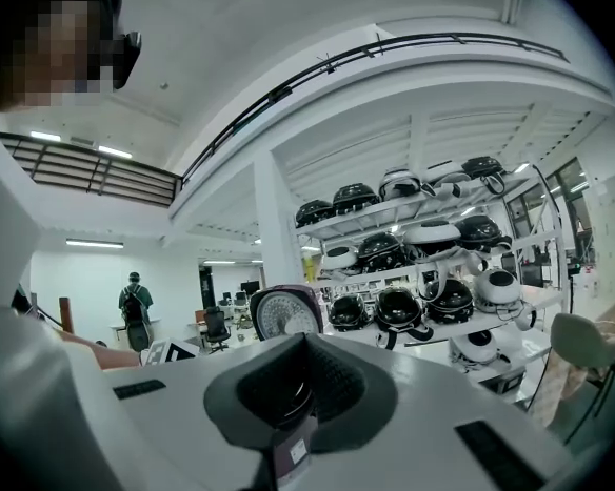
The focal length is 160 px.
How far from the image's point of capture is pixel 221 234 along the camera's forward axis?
3526 mm

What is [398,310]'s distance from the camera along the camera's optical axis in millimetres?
938

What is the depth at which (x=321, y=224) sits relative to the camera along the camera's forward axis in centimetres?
114.5

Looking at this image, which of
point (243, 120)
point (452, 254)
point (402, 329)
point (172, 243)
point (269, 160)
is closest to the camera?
point (452, 254)

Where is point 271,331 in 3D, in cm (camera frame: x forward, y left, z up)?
(51.2, 13.0, -30.7)

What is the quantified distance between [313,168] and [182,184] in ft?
9.66

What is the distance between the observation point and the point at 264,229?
48.91 inches

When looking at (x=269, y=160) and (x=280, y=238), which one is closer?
(x=280, y=238)

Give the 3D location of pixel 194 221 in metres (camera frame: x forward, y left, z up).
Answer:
(2.376, 1.928, 0.437)

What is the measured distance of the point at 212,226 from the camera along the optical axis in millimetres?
3302

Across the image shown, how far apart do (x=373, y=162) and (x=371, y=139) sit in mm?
500

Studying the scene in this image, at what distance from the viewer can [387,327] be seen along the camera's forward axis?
93.8cm

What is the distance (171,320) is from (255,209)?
11.213 feet

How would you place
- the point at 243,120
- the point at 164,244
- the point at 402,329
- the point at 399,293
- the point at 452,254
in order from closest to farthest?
the point at 452,254, the point at 402,329, the point at 399,293, the point at 243,120, the point at 164,244

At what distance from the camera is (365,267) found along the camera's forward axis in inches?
40.32

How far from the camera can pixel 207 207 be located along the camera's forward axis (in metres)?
2.08

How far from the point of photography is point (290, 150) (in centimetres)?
138.6

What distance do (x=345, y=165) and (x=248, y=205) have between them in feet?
5.91

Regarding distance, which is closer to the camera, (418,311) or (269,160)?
(418,311)

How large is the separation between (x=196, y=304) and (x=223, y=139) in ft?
13.40

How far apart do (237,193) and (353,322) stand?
200.5 centimetres

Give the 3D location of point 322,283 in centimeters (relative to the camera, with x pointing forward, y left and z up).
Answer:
(111.3, -11.0, -27.1)

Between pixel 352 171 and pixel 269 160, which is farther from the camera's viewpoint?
pixel 352 171
